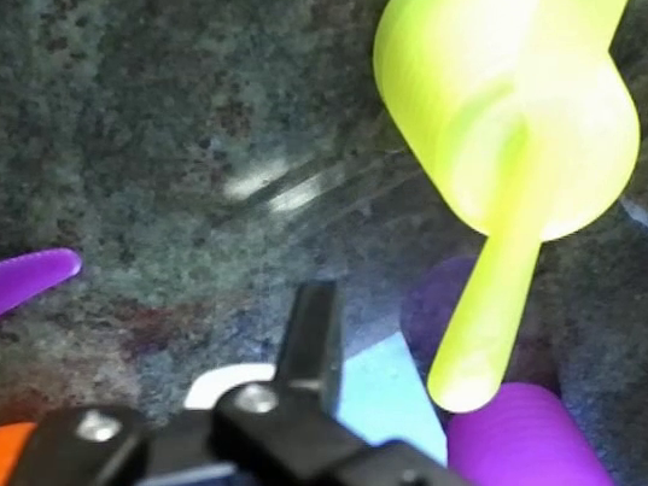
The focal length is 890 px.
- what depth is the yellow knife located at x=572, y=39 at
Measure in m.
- 0.225 meters
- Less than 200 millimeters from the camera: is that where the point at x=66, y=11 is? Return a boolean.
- false
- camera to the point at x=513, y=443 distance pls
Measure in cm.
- 34.4 centimeters
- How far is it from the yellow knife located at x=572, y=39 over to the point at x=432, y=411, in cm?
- 21.2 centimeters
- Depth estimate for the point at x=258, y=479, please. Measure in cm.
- 11.0 centimeters
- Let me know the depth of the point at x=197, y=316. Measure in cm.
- 35.8 centimeters
